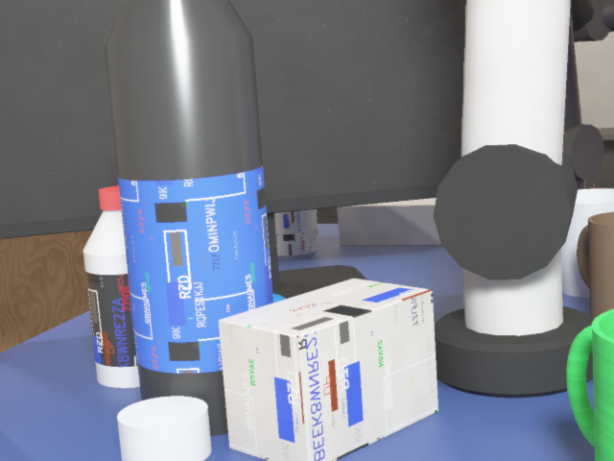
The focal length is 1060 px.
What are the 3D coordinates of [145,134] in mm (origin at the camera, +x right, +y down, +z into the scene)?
(-92, -55, 607)

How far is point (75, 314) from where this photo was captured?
4.539 feet

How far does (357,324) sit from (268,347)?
0.171 ft

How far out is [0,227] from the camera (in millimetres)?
896

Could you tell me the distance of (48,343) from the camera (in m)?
0.867

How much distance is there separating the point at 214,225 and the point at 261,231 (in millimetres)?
37

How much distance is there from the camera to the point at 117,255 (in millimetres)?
721

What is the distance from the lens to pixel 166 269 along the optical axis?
0.619 metres

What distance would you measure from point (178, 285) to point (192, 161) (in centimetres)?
7.3

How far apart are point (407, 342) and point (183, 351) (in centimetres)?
13.2

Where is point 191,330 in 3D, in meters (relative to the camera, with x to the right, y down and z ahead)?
(-0.068, 0.059, 0.623)

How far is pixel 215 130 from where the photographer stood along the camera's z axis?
0.607 meters

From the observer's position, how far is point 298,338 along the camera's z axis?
0.554m

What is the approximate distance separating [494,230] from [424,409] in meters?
0.118

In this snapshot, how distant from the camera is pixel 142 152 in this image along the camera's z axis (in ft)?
2.003

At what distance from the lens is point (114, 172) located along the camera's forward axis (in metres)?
0.903

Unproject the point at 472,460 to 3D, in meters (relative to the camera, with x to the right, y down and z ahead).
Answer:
(0.090, 0.124, 0.570)

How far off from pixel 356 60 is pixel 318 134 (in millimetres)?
72
